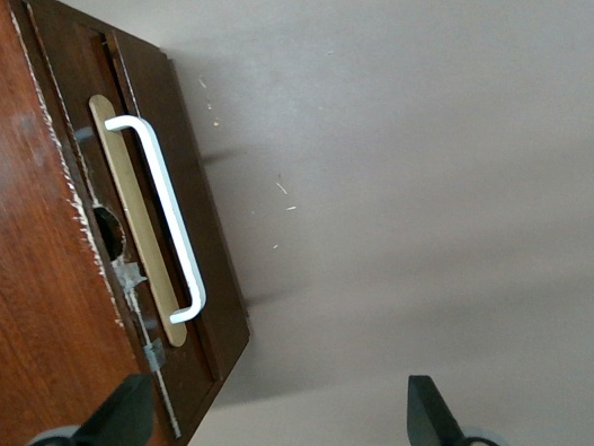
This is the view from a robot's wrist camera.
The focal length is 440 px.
Depth to pixel column 466, row 439, please. The depth of pixel column 466, row 439 is 4.3 inches.
Tell me: pixel column 186, row 291 or pixel column 273, row 136, which is nearer the camera? When pixel column 186, row 291 and pixel column 273, row 136 are compared by distance to the camera, the closer is pixel column 186, row 291.
What depth does the camera see pixel column 529, row 27 at? Pixel column 529, row 27 has a depth from the camera of 16.2 inches.
How far is pixel column 216, row 254 to pixel column 273, row 136? The distance separating pixel column 216, row 254 and pixel column 273, row 136 is roughly 5.5 inches.
